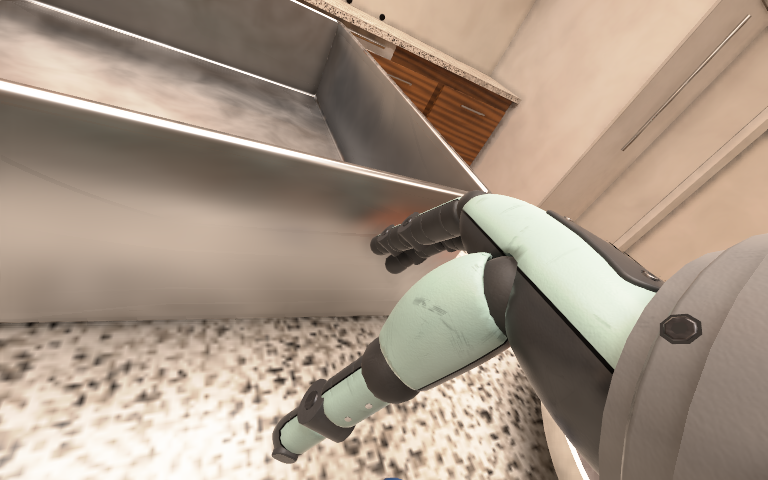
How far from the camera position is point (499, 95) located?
2.737 m

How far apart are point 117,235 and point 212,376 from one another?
93 millimetres

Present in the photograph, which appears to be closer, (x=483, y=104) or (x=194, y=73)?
(x=194, y=73)

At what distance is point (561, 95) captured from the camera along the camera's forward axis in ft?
8.153

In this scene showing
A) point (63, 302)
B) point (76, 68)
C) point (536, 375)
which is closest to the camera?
point (536, 375)

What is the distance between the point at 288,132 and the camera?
17.38 inches

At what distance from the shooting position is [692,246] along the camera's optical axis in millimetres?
2324

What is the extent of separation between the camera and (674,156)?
232.9 centimetres

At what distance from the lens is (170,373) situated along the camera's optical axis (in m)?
0.186

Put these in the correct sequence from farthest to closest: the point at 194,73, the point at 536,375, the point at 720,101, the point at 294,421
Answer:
the point at 720,101
the point at 194,73
the point at 294,421
the point at 536,375

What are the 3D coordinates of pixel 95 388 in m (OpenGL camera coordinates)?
(-0.143, -0.073, -0.167)

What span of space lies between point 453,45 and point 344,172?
10.255 feet

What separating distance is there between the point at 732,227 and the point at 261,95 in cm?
294.3

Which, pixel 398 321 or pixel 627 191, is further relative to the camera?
pixel 627 191

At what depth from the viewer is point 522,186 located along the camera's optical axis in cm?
269.2

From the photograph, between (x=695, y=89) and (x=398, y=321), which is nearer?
(x=398, y=321)

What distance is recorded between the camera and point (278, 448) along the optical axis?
10.8 cm

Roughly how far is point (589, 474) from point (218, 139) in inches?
12.57

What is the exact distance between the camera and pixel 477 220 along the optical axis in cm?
9.8

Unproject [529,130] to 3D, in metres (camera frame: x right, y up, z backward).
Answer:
(1.161, 0.874, -2.689)

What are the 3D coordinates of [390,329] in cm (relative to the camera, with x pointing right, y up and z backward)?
(0.2, -2.3, -8.8)

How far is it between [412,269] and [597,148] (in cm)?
258.2

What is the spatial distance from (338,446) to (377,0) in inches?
112.62
